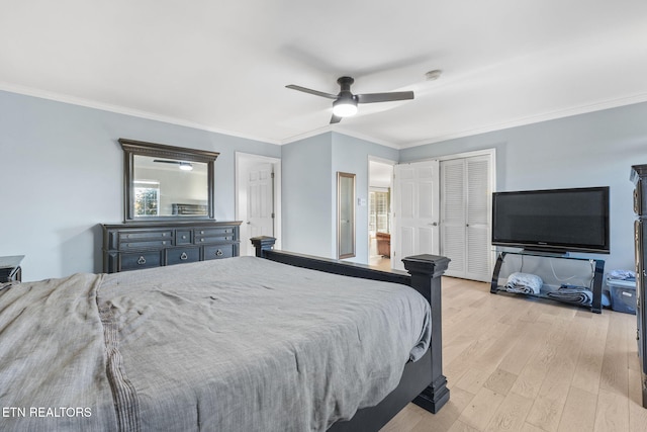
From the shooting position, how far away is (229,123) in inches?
169

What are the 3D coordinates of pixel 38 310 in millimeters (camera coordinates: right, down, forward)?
(-1168, 386, 1189)

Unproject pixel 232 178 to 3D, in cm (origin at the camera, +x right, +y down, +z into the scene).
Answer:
(-147, -60, 464)

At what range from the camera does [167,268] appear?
214 cm

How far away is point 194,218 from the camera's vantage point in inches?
166

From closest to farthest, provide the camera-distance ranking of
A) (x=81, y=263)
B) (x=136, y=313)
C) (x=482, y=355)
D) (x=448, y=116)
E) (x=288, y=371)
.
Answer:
(x=288, y=371) < (x=136, y=313) < (x=482, y=355) < (x=81, y=263) < (x=448, y=116)

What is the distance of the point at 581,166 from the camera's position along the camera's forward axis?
3.73 metres

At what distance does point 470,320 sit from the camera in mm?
3021

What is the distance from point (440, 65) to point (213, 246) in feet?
11.2

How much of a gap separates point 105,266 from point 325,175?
3.07 m

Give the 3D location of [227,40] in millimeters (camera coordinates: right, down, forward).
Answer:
(-741, -1356, 2248)

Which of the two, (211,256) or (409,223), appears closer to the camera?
(211,256)

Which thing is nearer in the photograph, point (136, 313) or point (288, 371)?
point (288, 371)

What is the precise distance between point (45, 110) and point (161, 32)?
211 centimetres

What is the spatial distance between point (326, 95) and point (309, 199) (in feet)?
7.66

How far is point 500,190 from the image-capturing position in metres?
4.38

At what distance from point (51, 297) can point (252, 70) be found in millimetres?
2287

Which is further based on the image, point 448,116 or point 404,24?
point 448,116

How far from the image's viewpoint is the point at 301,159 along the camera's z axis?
4.95m

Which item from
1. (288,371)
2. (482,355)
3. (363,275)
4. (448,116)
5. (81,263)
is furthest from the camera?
(448,116)

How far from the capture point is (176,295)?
1484mm

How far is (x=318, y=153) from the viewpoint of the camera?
4664 mm

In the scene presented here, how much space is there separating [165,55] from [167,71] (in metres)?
0.30
